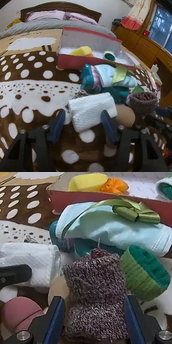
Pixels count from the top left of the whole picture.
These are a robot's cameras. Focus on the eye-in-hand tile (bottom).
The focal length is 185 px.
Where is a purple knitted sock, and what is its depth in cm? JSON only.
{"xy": [95, 295], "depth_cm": 12.7}
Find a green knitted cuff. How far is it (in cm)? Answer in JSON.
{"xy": [142, 273], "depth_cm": 14.1}
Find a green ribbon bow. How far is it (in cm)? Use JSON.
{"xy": [133, 210], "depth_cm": 18.3}
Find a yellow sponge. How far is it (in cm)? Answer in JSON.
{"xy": [87, 181], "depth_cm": 26.9}
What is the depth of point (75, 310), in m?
0.128
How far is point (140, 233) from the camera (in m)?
0.176
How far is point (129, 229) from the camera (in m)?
0.177
